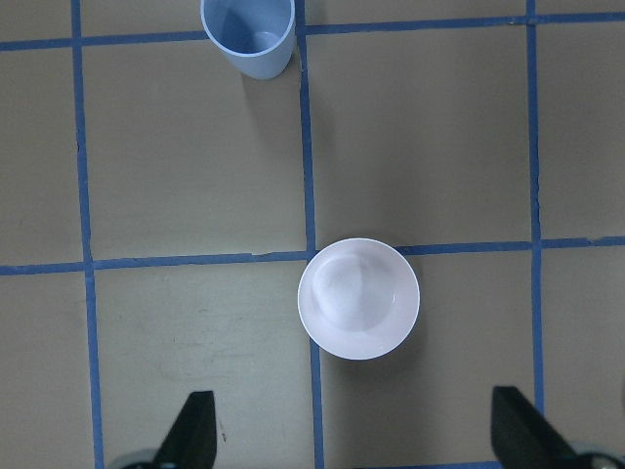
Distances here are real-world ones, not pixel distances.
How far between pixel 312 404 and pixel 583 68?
0.46m

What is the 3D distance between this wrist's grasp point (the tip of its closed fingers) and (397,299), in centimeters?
32.5

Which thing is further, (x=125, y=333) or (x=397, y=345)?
(x=125, y=333)

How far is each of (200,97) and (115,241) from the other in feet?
0.59

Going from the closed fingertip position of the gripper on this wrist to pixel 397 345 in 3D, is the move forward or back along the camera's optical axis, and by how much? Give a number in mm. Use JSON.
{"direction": "forward", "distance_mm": 284}

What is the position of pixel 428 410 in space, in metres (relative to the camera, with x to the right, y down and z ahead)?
(0.120, 0.191, 0.488)

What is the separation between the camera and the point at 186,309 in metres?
0.49

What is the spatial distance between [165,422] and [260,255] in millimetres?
210

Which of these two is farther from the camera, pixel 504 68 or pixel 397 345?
pixel 504 68

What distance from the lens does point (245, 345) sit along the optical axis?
0.49m

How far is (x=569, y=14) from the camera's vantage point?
1.556ft

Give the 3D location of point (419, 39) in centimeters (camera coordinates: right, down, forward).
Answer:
(10.8, -20.5, 47.7)

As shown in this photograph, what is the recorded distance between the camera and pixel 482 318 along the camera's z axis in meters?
0.48

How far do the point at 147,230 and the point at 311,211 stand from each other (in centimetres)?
17.6

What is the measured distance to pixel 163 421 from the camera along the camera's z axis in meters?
0.49

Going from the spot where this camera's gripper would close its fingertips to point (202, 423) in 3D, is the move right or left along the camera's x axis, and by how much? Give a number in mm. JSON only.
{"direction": "left", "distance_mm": 45}

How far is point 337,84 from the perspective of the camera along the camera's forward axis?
479 mm

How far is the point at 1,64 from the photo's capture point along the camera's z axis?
48.0 cm

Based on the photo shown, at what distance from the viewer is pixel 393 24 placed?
47.7cm

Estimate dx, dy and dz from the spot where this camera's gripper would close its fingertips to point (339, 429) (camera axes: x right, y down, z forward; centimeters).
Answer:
(1.3, 15.4, 32.9)

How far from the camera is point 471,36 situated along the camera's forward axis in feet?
1.56

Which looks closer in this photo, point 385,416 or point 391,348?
point 391,348

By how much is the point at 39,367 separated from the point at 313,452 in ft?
1.02

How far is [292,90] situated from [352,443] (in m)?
0.39

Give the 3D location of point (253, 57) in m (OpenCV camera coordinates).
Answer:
(-0.057, -0.160, 0.410)
